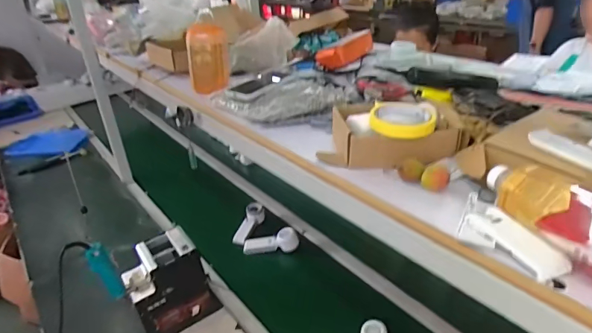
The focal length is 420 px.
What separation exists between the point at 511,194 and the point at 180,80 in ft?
2.77

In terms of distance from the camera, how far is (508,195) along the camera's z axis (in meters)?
0.46

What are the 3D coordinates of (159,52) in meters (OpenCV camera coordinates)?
(-0.357, -0.298, 1.085)

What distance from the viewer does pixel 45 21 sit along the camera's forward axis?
2.26 metres

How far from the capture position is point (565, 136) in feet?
1.72

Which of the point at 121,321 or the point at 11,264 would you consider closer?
the point at 121,321

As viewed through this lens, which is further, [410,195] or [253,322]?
[253,322]

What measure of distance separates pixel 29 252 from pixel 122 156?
1.536ft

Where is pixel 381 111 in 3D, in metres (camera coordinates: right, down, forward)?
(0.127, -0.082, 0.619)

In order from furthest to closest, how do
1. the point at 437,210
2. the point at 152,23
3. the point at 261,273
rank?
the point at 261,273 > the point at 152,23 > the point at 437,210

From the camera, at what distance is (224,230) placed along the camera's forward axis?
152.5cm

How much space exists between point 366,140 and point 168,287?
0.66m

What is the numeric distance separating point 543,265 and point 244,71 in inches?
34.83

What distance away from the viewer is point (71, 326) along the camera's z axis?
0.88 metres

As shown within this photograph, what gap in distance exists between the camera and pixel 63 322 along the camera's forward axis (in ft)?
2.83

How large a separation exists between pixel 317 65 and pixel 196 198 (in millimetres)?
841

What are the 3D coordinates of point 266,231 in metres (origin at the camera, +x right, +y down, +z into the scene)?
(-0.100, 0.220, 1.410)

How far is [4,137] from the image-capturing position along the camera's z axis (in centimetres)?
201.0

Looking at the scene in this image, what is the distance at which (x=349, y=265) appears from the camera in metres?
1.25

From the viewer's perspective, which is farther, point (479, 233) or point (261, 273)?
point (261, 273)

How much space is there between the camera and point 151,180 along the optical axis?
1667 millimetres

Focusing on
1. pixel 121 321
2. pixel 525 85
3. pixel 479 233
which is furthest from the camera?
pixel 121 321

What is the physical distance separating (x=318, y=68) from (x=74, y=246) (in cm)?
69.3
